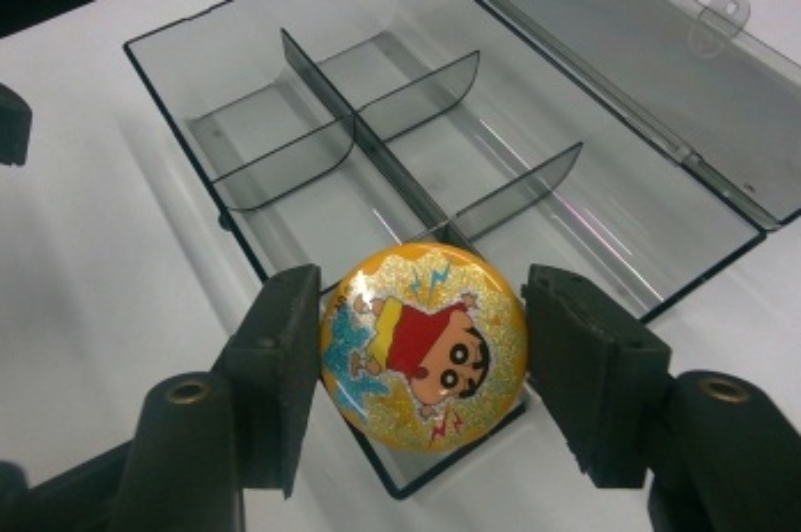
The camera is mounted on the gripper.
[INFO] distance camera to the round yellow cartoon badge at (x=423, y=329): 3.4 in
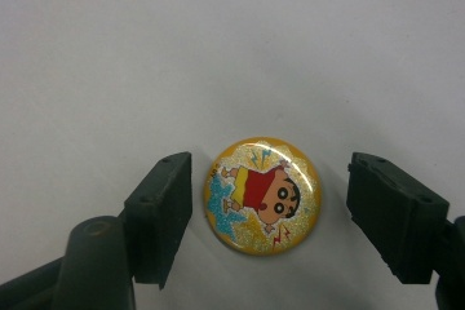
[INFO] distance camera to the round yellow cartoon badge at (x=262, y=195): 4.0 in
